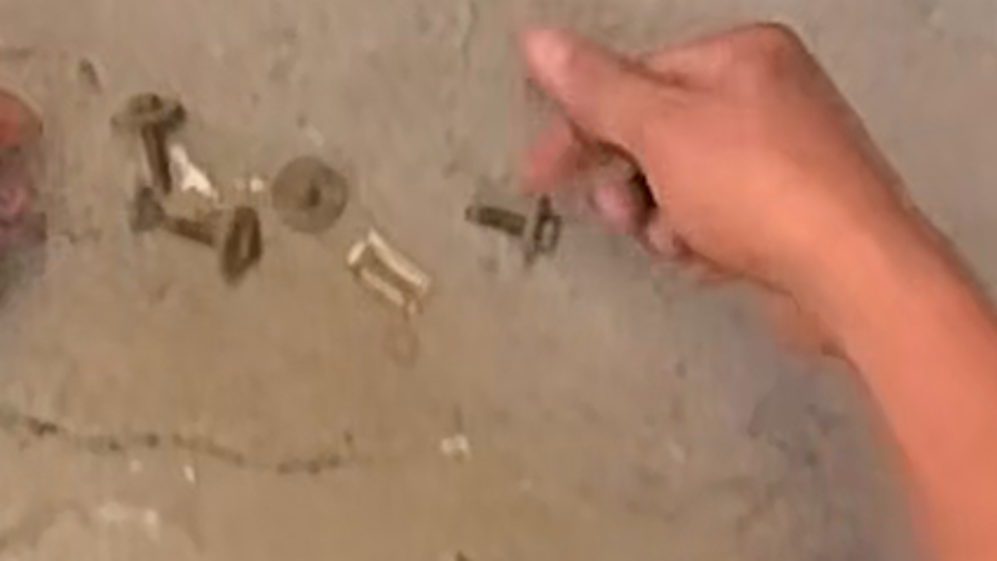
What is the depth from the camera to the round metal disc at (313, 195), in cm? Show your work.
Edges: (266, 193), (350, 193)
Real span across the view ≈ 2.7 cm
Span in pixels = 350 - 266 = 84 px
Focal length ≈ 1780 px
Depth = focal length * real span / span in pixels = 1780 * 2.7 / 84 = 57.2 cm
